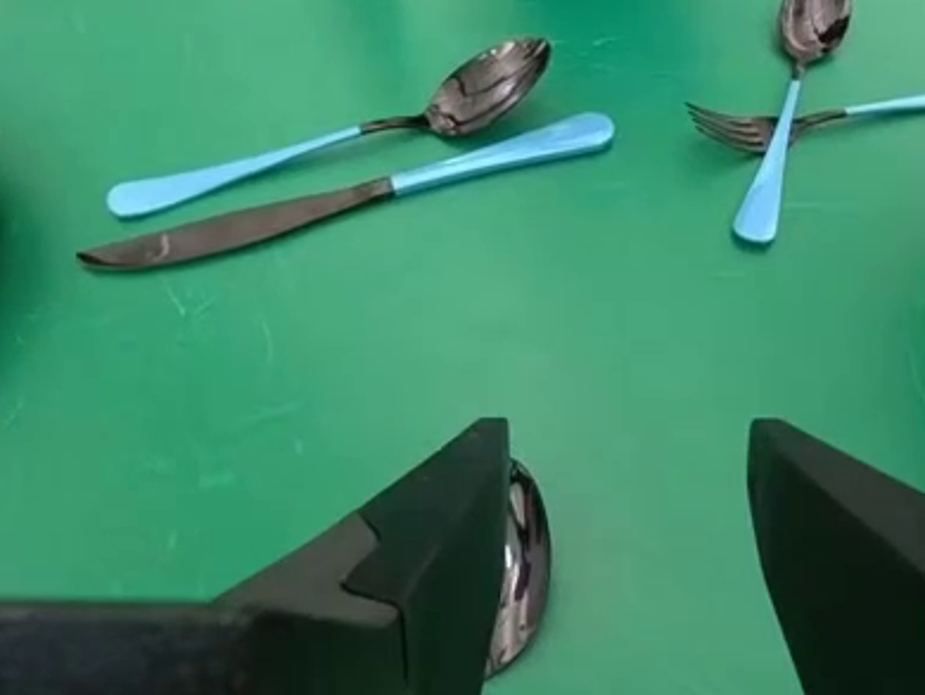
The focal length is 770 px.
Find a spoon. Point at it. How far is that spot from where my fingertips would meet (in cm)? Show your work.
Where the fingertips would meet: pixel (633, 441), depth ≈ 10.9 cm
Spoon: pixel (522, 570), depth ≈ 23.3 cm
Forward = object depth - fingertip depth = 23.3 - 10.9 = 12.4 cm
Right of the fingertips ≈ -2.1 cm
Down from the fingertips ≈ 6.0 cm
Total distance = √(forward² + right² + down²) = √(12.4² + (-2.1)² + 6.0²) = 13.9 cm
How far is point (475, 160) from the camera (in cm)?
33.6
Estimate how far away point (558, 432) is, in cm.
27.0
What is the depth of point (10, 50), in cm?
38.3
